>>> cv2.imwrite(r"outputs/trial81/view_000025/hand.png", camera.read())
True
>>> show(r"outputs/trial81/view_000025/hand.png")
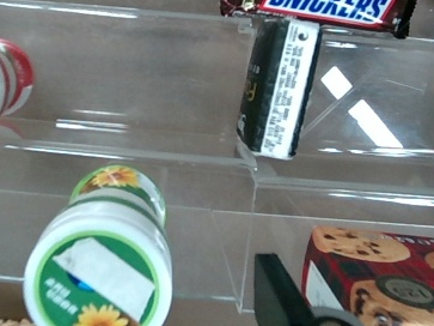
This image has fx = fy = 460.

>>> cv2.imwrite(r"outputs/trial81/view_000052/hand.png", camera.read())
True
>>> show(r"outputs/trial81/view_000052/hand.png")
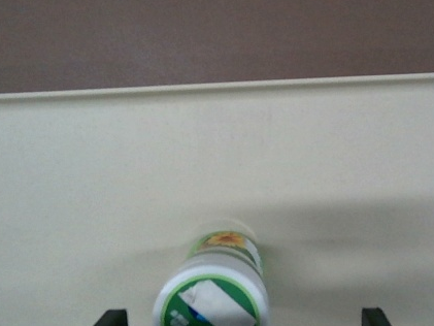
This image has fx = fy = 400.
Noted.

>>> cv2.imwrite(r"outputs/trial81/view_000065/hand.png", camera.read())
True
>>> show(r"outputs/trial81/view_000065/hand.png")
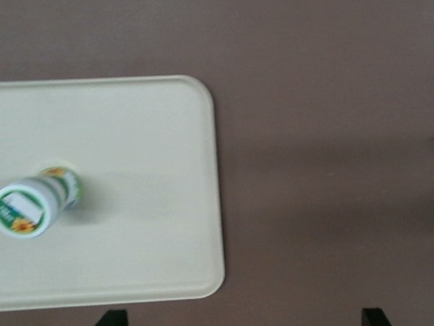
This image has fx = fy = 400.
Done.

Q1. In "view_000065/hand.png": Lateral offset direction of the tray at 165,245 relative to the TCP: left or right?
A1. Left.

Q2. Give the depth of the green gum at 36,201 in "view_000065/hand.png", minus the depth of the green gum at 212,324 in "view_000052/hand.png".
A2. 195mm.

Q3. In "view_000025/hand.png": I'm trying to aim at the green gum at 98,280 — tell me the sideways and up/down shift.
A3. Left 9mm, down 11mm.

